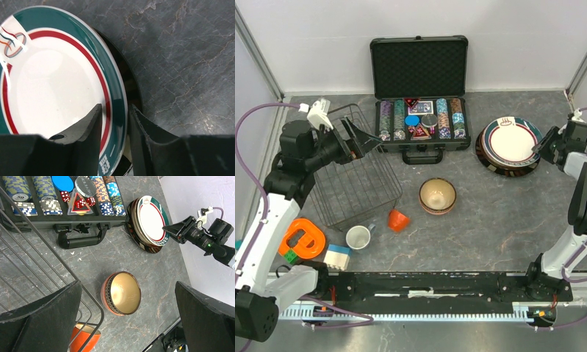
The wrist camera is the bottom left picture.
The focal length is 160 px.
[request] How far is the tan bowl at x=123, y=293 from where the picture was taken in millimeters? Just the number.
[reply] 459
[request] Along the viewing direction, how far away is point x=69, y=318 in millimeters? Just the number.
[reply] 120
[request] Need depth of point x=68, y=308 from the camera. (in millimeters) Just the number.
[reply] 119
[request] Between point x=108, y=185 and point x=10, y=287, which is at greater depth?
[reply] point x=108, y=185
